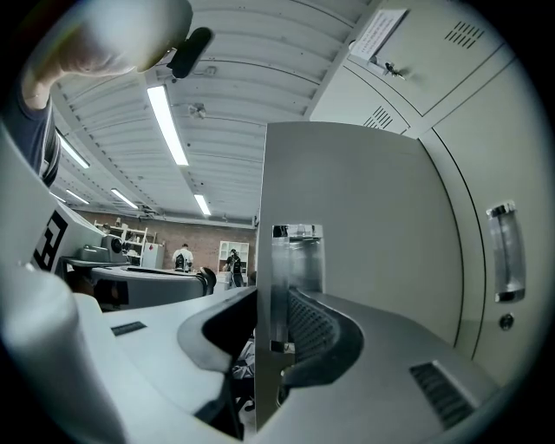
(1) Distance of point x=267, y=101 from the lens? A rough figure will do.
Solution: 4 ft
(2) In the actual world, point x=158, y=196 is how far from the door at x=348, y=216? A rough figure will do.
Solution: 15 ft
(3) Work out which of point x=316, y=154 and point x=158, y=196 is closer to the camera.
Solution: Point x=316, y=154
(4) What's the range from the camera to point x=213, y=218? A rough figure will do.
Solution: 14 ft
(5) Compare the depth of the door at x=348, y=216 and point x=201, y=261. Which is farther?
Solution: Point x=201, y=261
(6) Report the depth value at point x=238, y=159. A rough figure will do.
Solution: 7 ft
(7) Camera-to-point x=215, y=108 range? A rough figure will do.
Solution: 4 ft
